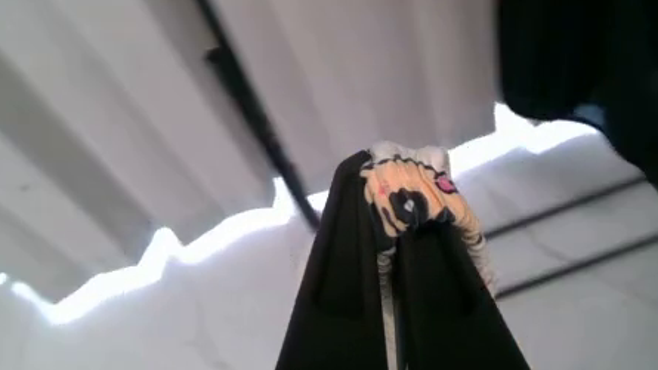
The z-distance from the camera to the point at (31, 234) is 117.4 cm.
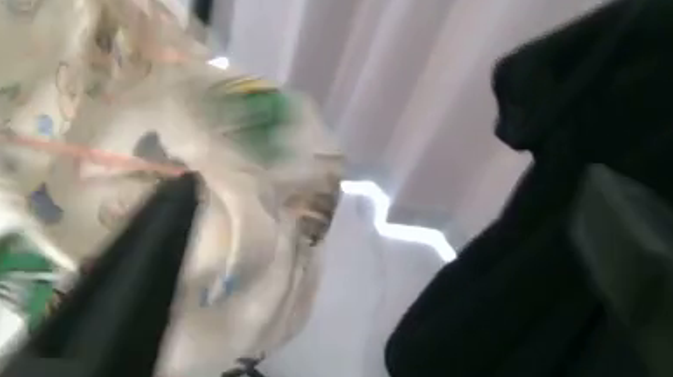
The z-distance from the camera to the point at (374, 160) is 138.1 cm.
